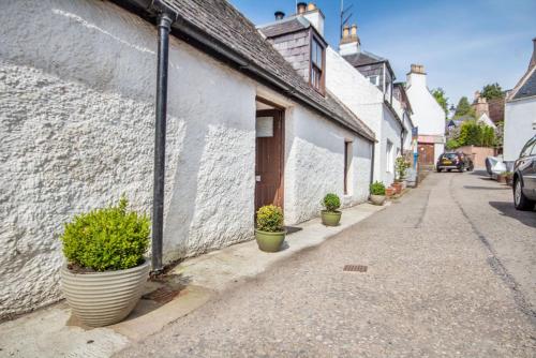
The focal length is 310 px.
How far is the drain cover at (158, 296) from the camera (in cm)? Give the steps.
Opposite edges: (141, 298), (179, 291)
Actual size ≈ 41.5 cm
Apparent size = √((179 - 141)² + (298 - 291)²) = 39 px
Distance from the camera = focal length · actual size / apparent size = 310 · 41.5 / 39 = 329.9 cm
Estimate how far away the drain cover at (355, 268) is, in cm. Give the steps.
Opposite edges: (343, 267), (367, 269)
Actual size ≈ 34.9 cm
Apparent size = √((367 - 343)² + (269 - 267)²) = 24 px
Distance from the camera = focal length · actual size / apparent size = 310 · 34.9 / 24 = 450.8 cm
